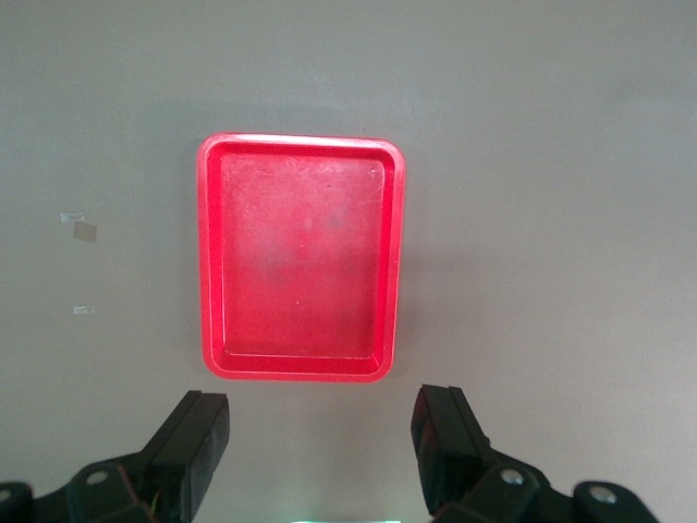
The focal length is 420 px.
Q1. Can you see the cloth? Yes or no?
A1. No

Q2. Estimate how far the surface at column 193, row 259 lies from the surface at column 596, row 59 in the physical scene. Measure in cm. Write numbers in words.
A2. Sixty centimetres

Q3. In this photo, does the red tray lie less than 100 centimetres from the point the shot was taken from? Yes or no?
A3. Yes

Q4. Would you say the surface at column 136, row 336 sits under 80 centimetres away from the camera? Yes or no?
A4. Yes

